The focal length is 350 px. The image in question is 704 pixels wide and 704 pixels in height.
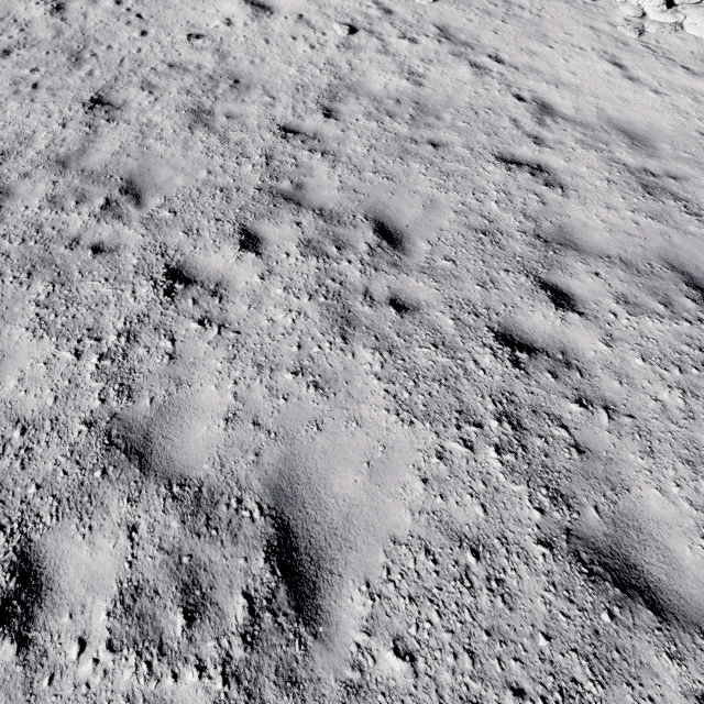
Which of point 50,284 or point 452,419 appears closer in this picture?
point 452,419

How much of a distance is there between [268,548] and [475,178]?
20.2 feet

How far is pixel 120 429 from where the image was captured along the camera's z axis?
10.8 feet

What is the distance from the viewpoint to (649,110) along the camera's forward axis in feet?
24.7

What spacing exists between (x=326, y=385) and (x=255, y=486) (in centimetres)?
114

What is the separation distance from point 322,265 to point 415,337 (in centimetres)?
161

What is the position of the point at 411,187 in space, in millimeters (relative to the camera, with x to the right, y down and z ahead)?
(988, -2710, 5801)

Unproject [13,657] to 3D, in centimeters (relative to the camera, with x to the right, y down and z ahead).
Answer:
(-226, 204, 235)

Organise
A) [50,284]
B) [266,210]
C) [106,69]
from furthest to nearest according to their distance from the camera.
1. [106,69]
2. [266,210]
3. [50,284]

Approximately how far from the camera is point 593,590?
2.60 metres

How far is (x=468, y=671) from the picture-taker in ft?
7.63

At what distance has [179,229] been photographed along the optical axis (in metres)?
5.04

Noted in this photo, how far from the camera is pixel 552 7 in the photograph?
10.6 metres

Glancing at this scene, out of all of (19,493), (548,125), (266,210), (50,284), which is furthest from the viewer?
(548,125)

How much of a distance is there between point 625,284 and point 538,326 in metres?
1.52

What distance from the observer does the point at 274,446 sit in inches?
126

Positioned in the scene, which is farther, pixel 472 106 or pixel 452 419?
pixel 472 106

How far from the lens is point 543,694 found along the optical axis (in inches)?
89.1

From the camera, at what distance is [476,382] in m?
3.63

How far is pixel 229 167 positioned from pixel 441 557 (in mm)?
6444

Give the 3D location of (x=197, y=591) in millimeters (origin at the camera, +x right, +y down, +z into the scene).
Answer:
(-1128, 1746, 2568)

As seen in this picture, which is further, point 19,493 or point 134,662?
point 19,493

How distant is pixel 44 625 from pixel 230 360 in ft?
7.82
